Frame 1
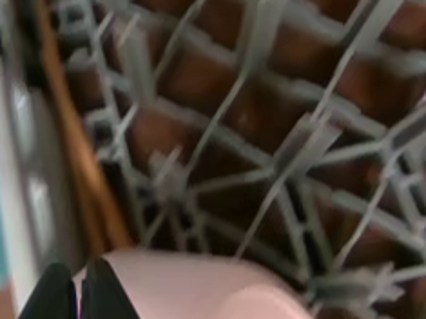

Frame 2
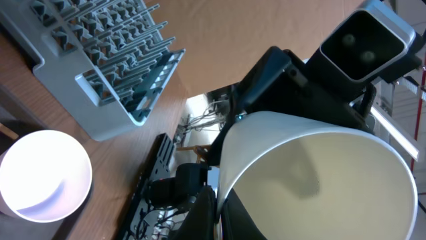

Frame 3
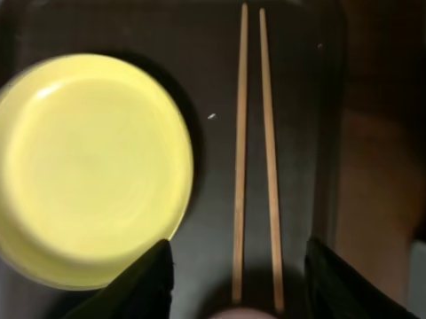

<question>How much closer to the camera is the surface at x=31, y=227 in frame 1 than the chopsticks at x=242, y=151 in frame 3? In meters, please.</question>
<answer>0.037</answer>
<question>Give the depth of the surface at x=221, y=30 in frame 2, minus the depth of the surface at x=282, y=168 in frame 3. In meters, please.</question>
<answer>0.568</answer>
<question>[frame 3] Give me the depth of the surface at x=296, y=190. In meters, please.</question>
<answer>0.228</answer>
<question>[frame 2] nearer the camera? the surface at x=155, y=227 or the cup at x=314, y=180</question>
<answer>cup at x=314, y=180</answer>
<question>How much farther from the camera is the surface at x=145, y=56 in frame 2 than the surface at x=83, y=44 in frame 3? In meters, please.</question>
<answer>0.384</answer>
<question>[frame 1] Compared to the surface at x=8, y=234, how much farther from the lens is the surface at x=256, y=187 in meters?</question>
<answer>0.094</answer>
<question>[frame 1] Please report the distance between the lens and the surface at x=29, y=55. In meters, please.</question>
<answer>0.259</answer>
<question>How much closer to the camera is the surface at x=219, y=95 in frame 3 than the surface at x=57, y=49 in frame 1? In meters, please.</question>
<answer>0.058</answer>
